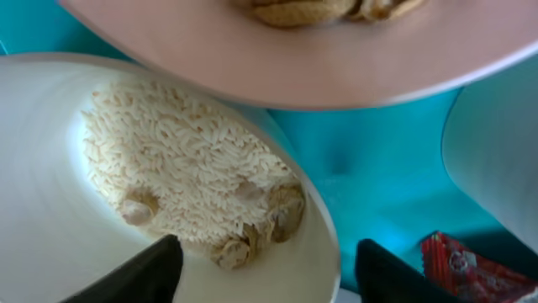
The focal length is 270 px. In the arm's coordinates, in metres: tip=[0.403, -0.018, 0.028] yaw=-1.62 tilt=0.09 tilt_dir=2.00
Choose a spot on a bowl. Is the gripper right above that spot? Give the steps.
Bowl: at (68, 240)
Spot straight below the gripper: (270, 221)
Offset right in the image ≈ -0.082 m
Offset up in the image ≈ -0.011 m
Image right, in the arm's axes = (cos(yaw), sin(yaw)) = (cos(-1.62), sin(-1.62)) = (-0.049, -0.999)
Image up, in the arm's axes = (-sin(yaw), cos(yaw)) = (0.999, -0.049)
Move = offset right * image right + offset up * image up = -0.082 * (-0.049, -0.999) + (-0.011) * (0.999, -0.049) = (-0.007, 0.082) m
Target = tip + move = (0.403, -0.018) + (-0.007, 0.082) = (0.396, 0.064) m
Length of the move = sqrt((-0.007)^2 + 0.082^2) = 0.082 m
Lined up (within 0.02 m)? 0.082 >= 0.02, so no
